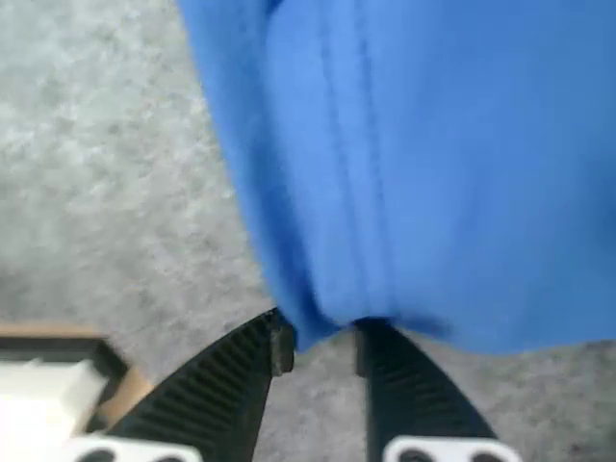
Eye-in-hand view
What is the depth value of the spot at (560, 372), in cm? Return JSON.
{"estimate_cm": 12.8}

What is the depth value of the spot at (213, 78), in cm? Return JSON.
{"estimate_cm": 9.3}

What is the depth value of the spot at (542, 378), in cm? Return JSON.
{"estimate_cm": 12.9}

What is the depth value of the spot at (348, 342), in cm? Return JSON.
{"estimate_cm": 12.3}

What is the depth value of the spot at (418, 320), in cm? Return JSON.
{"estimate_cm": 11.8}

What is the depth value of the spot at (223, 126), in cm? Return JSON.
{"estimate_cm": 9.7}

